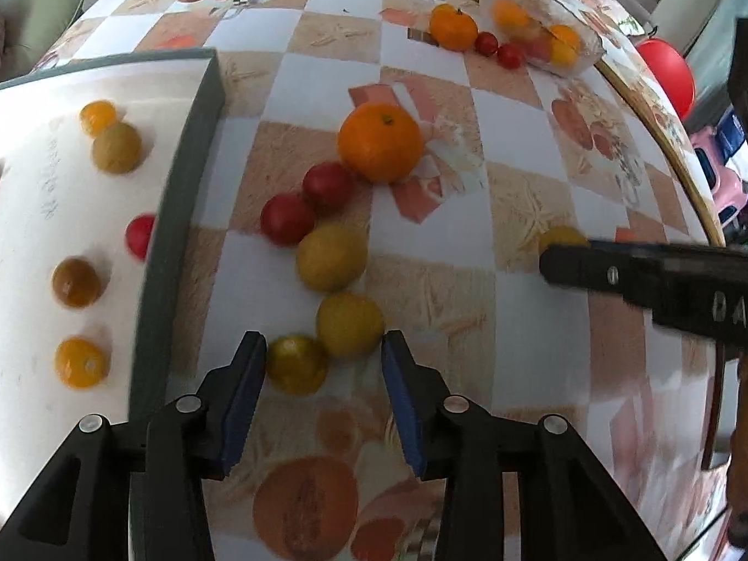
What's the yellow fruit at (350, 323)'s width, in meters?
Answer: 0.025 m
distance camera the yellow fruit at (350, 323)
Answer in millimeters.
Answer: 116 mm
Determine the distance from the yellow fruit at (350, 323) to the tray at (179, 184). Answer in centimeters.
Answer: 8.5 cm
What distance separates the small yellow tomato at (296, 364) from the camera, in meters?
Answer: 0.114 m
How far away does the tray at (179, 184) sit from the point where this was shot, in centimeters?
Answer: 12.5 cm
